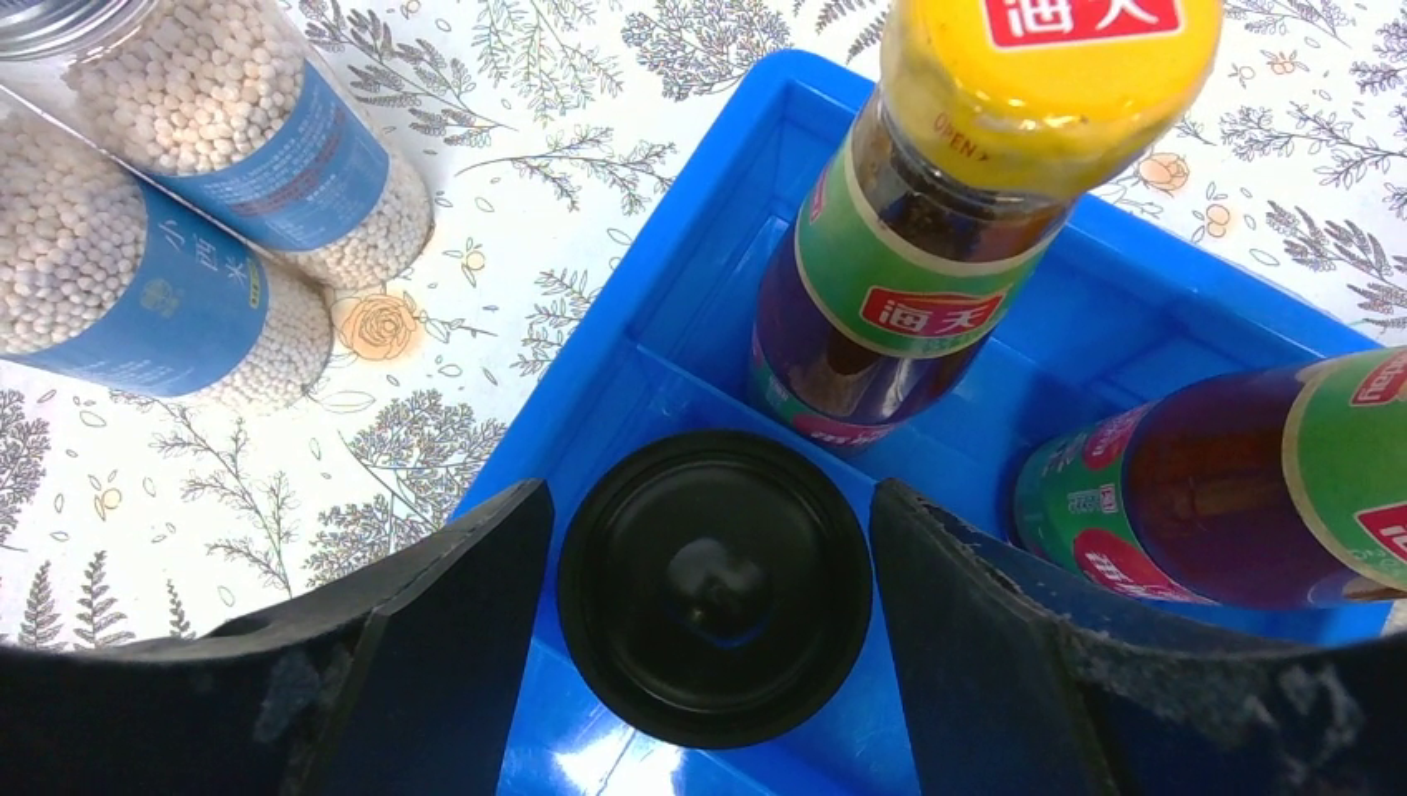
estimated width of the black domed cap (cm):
6
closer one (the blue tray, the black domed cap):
black domed cap
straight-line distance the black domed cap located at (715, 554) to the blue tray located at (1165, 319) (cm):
16
